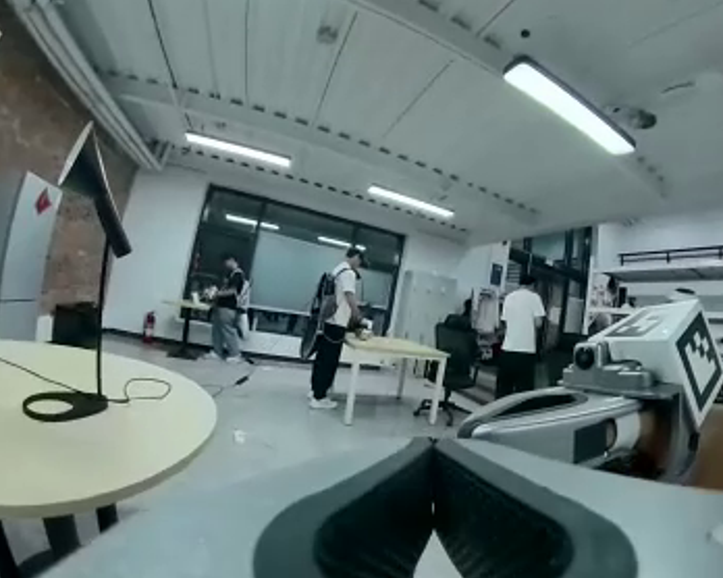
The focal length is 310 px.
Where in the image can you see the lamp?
(102, 198)

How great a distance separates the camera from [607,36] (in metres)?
1.147

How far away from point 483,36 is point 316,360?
303.7 centimetres

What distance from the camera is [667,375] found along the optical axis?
0.444 ft

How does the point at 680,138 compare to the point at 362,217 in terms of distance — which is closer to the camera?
the point at 680,138

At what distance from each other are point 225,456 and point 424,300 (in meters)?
3.931

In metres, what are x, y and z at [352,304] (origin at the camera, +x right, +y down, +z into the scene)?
(-0.096, 0.155, 3.141)

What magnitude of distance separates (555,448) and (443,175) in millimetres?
3926

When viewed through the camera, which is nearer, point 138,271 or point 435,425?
point 435,425

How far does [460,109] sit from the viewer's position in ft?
7.669

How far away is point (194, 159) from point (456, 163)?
388.0 centimetres

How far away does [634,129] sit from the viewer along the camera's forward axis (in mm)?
1745

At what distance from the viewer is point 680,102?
50.29 inches

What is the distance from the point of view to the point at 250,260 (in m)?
4.915

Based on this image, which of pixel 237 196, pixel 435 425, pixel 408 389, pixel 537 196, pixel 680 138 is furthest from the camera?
pixel 237 196

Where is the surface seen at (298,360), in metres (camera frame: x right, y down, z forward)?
(-1.024, 1.134, 4.980)

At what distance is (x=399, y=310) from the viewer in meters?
5.228

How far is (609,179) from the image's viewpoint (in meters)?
2.553
